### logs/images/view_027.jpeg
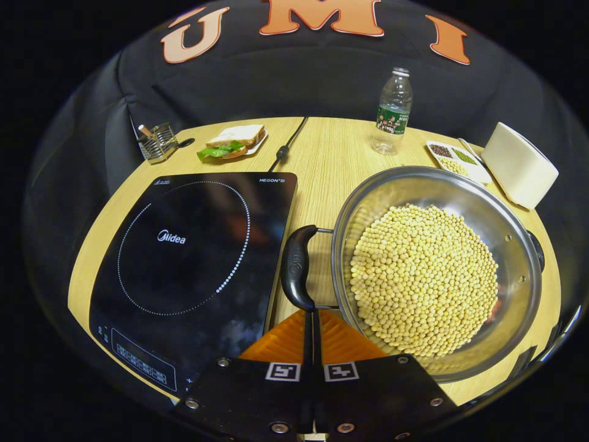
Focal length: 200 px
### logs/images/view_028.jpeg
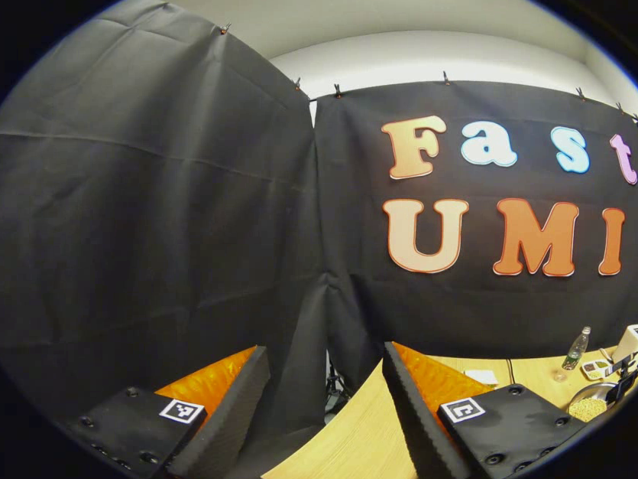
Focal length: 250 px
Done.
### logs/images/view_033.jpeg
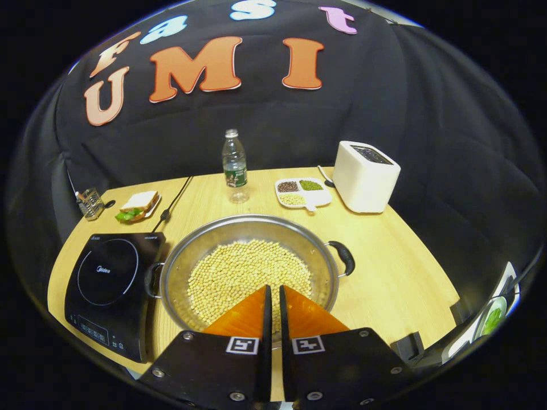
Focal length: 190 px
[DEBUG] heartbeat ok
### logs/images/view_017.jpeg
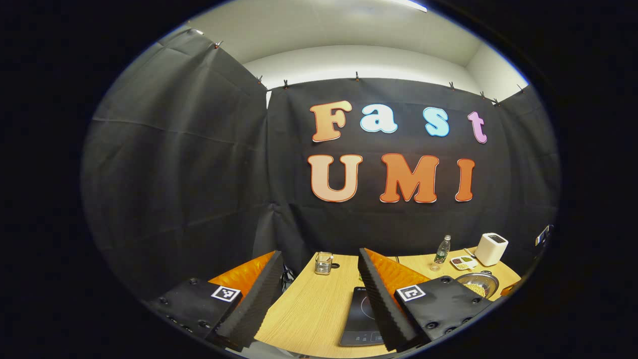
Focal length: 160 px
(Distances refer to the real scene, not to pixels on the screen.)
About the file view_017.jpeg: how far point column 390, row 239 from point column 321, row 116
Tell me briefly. Straight line: 85.5 centimetres.
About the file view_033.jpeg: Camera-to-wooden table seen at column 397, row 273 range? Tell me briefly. Depth: 28.4 centimetres.
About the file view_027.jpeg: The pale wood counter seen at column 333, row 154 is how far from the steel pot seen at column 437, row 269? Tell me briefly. About 29.8 centimetres, straight-line.
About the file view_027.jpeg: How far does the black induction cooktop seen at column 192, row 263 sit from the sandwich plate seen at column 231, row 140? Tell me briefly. roughly 28.1 centimetres
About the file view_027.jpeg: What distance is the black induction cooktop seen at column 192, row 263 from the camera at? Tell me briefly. Estimated at 17.4 centimetres.
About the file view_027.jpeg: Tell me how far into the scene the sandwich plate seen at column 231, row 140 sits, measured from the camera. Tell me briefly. Looks like 34.2 centimetres.
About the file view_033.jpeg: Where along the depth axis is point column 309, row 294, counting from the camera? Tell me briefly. Approximately 25.8 centimetres.
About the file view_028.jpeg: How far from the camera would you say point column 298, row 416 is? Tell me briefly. About 81.4 centimetres.
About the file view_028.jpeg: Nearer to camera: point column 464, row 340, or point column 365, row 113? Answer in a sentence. It's point column 464, row 340.
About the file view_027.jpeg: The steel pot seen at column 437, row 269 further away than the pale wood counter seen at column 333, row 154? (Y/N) N
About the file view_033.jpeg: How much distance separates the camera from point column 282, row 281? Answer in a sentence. It's roughly 28.6 centimetres from the lens.
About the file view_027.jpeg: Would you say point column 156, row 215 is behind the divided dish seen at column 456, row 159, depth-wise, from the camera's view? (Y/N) N
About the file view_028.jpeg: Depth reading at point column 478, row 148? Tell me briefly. 64.8 centimetres from the camera.
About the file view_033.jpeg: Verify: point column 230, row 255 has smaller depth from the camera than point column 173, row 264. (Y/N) N
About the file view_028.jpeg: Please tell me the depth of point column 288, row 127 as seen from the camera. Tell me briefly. Depth: 85.5 centimetres.
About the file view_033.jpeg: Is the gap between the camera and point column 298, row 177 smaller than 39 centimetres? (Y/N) N
